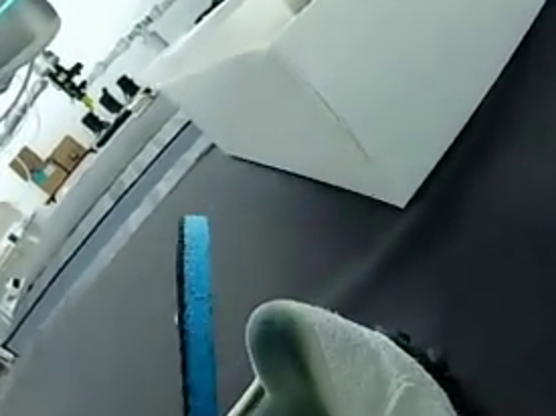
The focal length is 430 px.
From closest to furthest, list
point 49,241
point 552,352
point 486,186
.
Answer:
1. point 552,352
2. point 486,186
3. point 49,241

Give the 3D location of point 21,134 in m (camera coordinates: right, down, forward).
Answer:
(-2.493, -0.824, 3.636)

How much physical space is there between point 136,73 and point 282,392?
406.4cm

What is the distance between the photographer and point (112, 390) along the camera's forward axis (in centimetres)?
37.6

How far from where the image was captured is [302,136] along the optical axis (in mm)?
316

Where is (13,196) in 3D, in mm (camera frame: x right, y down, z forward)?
(-2666, -195, 3735)

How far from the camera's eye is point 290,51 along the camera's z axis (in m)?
0.222

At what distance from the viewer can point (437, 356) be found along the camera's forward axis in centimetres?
19.1

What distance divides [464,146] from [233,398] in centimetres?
23.7

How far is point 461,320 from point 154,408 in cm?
25.1

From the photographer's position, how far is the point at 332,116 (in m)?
0.246

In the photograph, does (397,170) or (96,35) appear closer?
(397,170)

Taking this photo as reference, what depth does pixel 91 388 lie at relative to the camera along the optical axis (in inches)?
16.11

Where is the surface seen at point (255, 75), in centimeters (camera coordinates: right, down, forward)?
(-1.2, -8.8, 27.2)

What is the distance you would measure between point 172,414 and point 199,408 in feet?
0.779

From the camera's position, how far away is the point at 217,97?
15.16 inches

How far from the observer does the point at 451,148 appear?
0.289m

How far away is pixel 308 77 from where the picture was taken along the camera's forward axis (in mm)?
230

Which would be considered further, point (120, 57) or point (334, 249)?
point (120, 57)

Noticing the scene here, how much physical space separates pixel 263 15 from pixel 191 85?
25.4 centimetres

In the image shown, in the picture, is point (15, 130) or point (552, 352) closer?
point (552, 352)

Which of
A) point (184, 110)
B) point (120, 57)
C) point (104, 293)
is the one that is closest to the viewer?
point (184, 110)

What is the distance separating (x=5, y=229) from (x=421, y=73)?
178.48 inches
